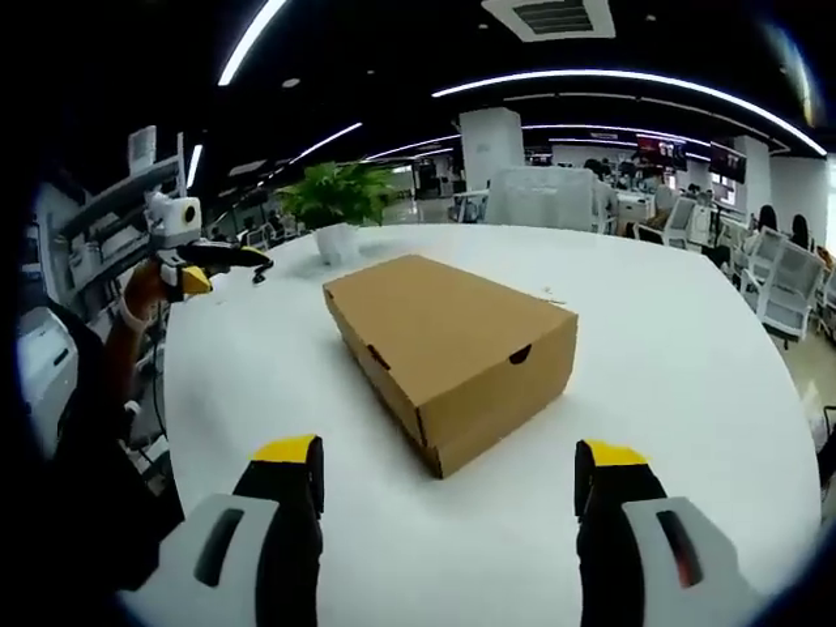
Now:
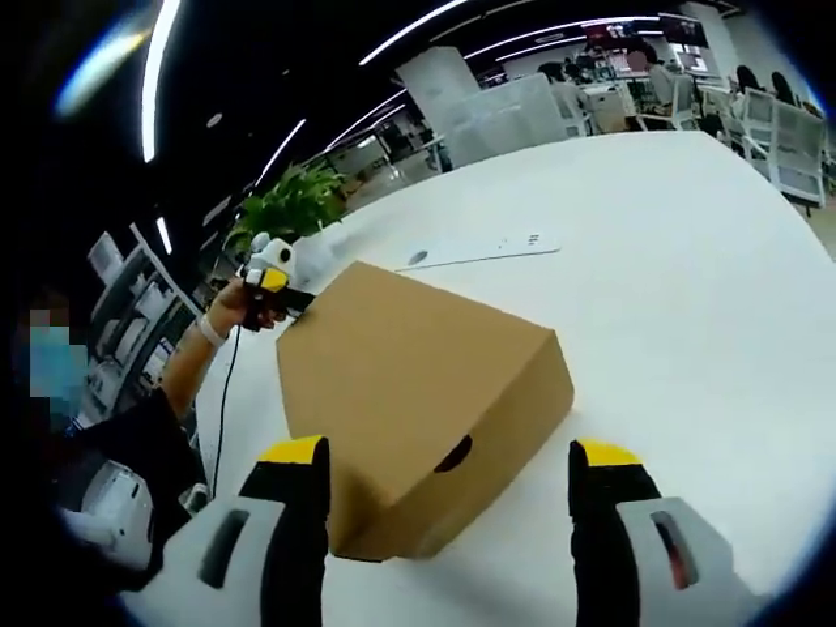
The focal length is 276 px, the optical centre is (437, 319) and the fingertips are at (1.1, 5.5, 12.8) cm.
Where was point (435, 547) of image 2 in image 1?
[448, 469]
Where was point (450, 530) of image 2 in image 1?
[455, 459]
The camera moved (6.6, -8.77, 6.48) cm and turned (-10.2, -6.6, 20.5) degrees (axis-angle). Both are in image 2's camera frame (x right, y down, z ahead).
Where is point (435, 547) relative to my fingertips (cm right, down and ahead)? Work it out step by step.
Same point in image 1: (448, 469)
Lens distortion: too large to triangulate
Depth by eye: about 13.8 cm
Right of the camera: about -0.1 cm
Down from the camera: about 15.5 cm
From the fingertips = (right, down, depth) - fingertips = (-0.1, 15.5, 13.8) - (1.1, 5.5, 12.8) = (-1.2, 10.0, 1.0) cm
Between the fingers? no
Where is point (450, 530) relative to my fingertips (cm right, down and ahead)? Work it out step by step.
Same point in image 1: (455, 459)
Lens distortion: too large to triangulate
Depth by eye: about 13.8 cm
Right of the camera: about 0.8 cm
Down from the camera: about 13.6 cm
From the fingertips = (right, down, depth) - fingertips = (0.8, 13.6, 13.8) - (1.1, 5.5, 12.8) = (-0.3, 8.1, 1.0) cm
Between the fingers? no
